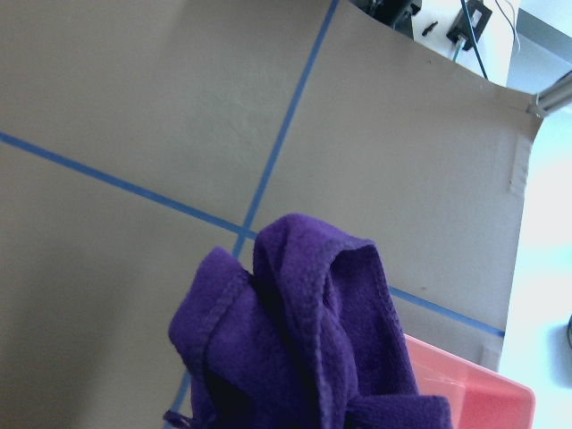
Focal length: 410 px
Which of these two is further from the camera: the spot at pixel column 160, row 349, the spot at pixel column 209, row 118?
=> The spot at pixel column 209, row 118, I'd say.
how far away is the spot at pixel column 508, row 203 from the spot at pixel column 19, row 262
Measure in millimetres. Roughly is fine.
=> It comes to 656 millimeters.
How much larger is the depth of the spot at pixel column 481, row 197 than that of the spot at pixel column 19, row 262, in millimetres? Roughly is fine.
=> 192 millimeters farther.
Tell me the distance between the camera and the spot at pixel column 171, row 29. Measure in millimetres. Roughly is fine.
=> It's 541 millimeters away.
